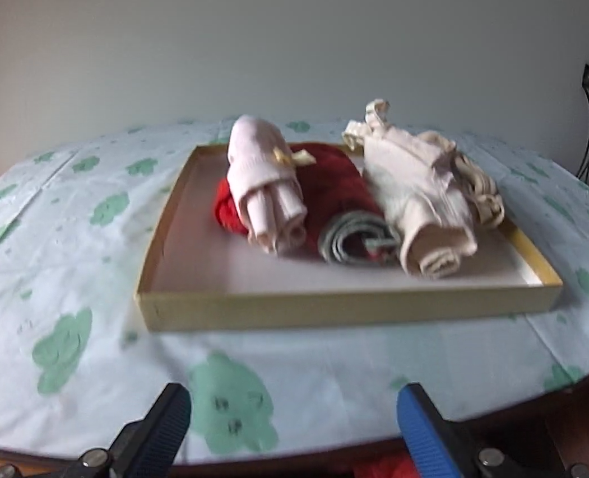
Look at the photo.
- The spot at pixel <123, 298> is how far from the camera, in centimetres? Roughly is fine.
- ~22 centimetres
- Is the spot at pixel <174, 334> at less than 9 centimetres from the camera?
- no
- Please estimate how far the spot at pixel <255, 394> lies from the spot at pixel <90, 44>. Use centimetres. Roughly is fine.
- ~64 centimetres
